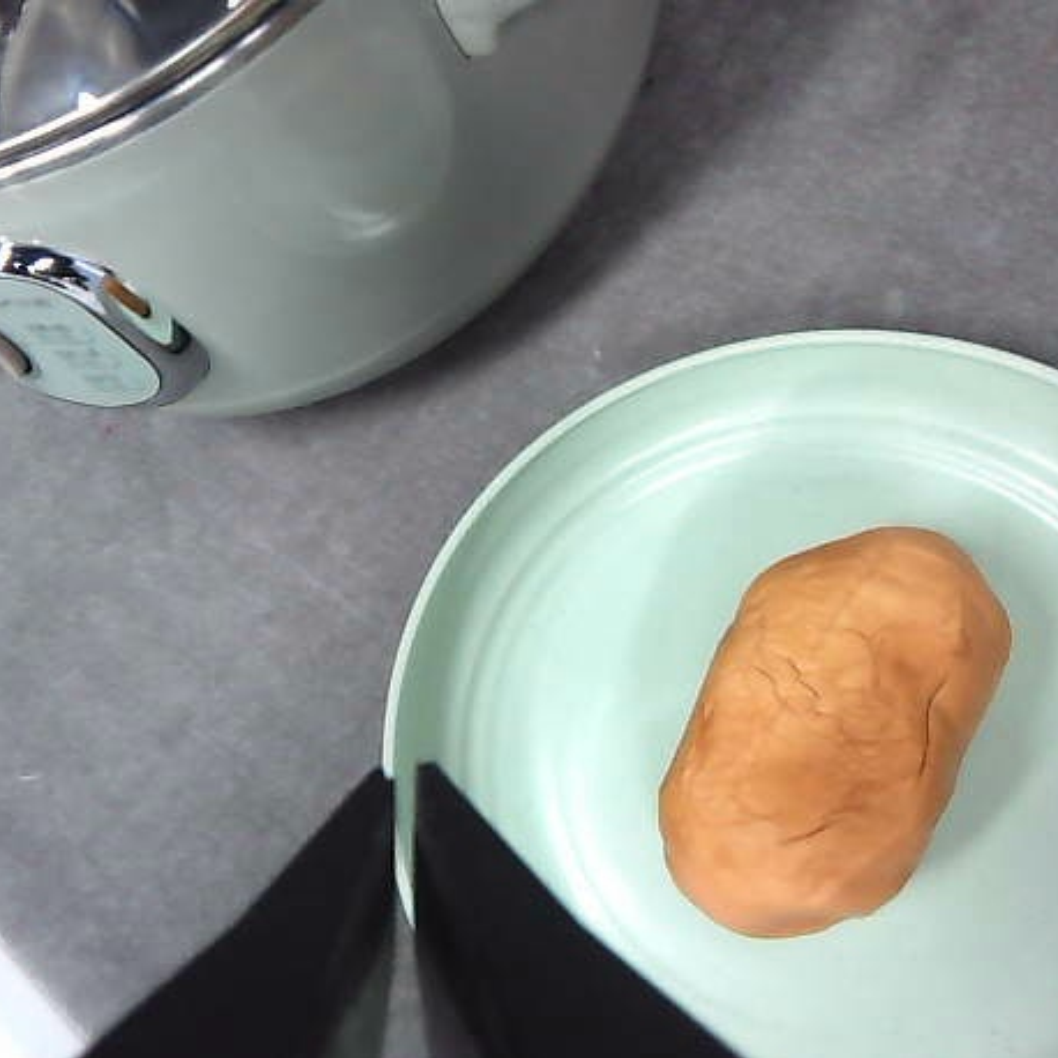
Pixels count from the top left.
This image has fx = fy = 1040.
For this image, determine the depth of the potato. No need to be exact. Tell me briefly.
Around 201mm.
What's the overall length of the potato? No need to be exact. Tell me briefly.
87mm, roughly.
